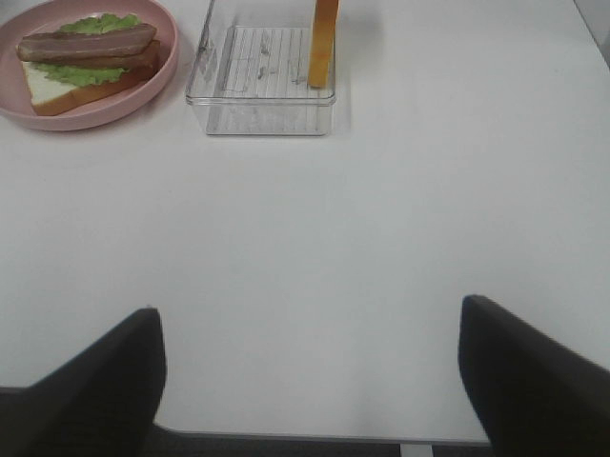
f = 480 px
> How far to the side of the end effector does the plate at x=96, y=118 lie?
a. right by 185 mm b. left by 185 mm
b. left by 185 mm
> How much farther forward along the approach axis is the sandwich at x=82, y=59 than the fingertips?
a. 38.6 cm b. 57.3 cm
a. 38.6 cm
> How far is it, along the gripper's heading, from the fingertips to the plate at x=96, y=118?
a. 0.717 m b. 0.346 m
b. 0.346 m
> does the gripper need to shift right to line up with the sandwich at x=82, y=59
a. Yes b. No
b. No
